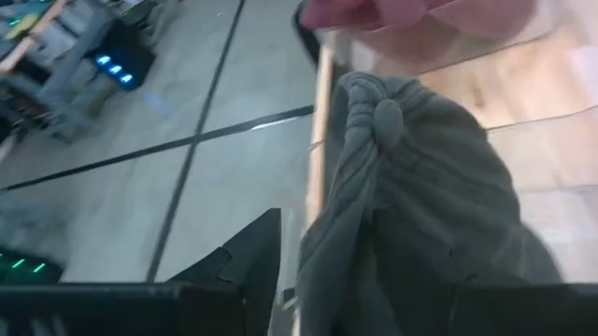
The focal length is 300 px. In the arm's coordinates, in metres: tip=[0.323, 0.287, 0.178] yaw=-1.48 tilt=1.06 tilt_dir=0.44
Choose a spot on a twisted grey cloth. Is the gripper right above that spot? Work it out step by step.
Twisted grey cloth: pixel (402, 187)
Spot straight below the gripper: (436, 309)
Error right in the picture: about 0.025 m, after correcting for the viewing angle (in raw pixels, the point is left of the landing spot)
Error up in the picture: about 0.015 m
Picture right, in the arm's axes = (cos(yaw), sin(yaw)) = (cos(-1.48), sin(-1.48)) = (0.091, -0.996)
Picture up, in the arm's axes = (-sin(yaw), cos(yaw)) = (0.996, 0.091)
Move = error right * picture right + error up * picture up = 0.025 * (0.091, -0.996) + 0.015 * (0.996, 0.091) = (0.017, -0.024) m
Goal = tip + move = (0.323, 0.287) + (0.017, -0.024) = (0.340, 0.263) m
Distance to move = sqrt(0.017^2 + (-0.024)^2) = 0.029 m
Lined up (within 0.02 m)? 0.029 >= 0.02, so no
